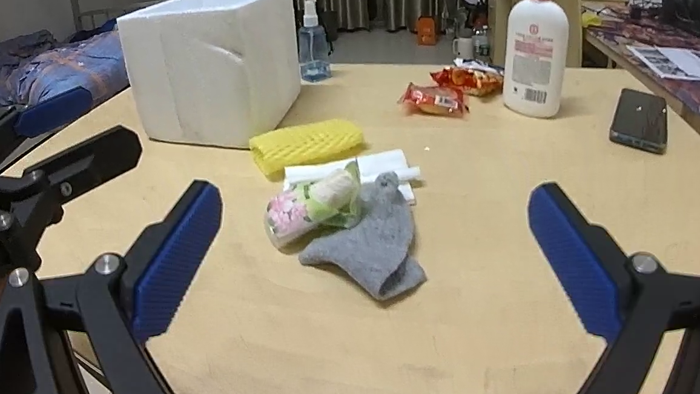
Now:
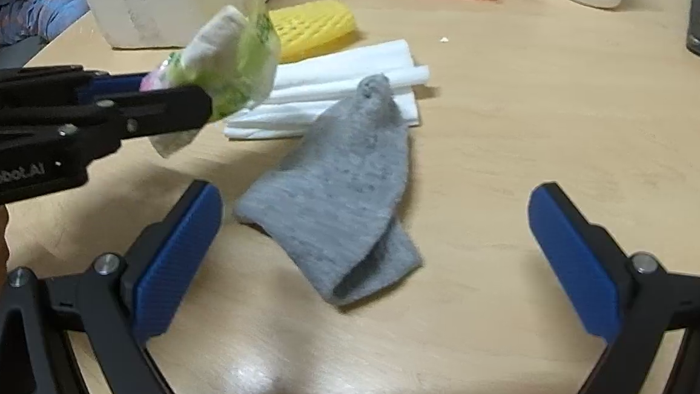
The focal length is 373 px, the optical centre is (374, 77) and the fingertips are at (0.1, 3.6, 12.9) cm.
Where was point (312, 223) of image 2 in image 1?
[361, 255]
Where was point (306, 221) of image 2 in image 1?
[357, 255]
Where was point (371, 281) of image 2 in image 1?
[399, 286]
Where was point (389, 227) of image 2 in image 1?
[406, 257]
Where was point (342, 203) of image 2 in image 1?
[376, 246]
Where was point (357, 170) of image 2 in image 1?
[383, 227]
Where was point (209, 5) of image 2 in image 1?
[254, 120]
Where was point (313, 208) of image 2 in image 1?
[359, 248]
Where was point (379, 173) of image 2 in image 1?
[396, 228]
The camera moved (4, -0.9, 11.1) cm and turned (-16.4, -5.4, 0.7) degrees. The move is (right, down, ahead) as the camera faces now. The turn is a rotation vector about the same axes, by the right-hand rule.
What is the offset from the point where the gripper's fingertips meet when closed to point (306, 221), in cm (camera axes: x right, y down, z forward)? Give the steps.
Match in image 1: (357, 255)
Lens distortion: large, but it has little effect on this depth
With the camera's turn undone = (357, 255) rotated by (16.4, 5.4, -0.7) degrees = (394, 137)
Disparity in x = 394 - 306 = 88 px
Pixels from centre = 394 - 374 = 20 px
Depth = (focal length · move right - pixels from centre · move ahead) / disparity = (373 · 4 - 20 · 11.1) / 88 = (1492 - 222) / 88 = 1270 / 88 = 14.4 cm
Right of the camera ≈ -2.8 cm
Down from the camera ≈ 6.0 cm
From the fingertips = (right, down, depth) - fingertips = (-2.8, 6.0, 14.4) - (0.1, 3.6, 12.9) = (-2.9, 2.4, 1.5) cm
Would closing now pinch that exact spot? no
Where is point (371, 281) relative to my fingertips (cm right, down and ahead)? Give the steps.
Match in image 1: (399, 286)
Lens distortion: too large to triangulate
Depth by eye ≈ 12.7 cm
Right of the camera ≈ -0.1 cm
Down from the camera ≈ 7.8 cm
From the fingertips = (right, down, depth) - fingertips = (-0.1, 7.8, 12.7) - (0.1, 3.6, 12.9) = (-0.2, 4.2, -0.2) cm
Would closing now pinch that exact spot? no
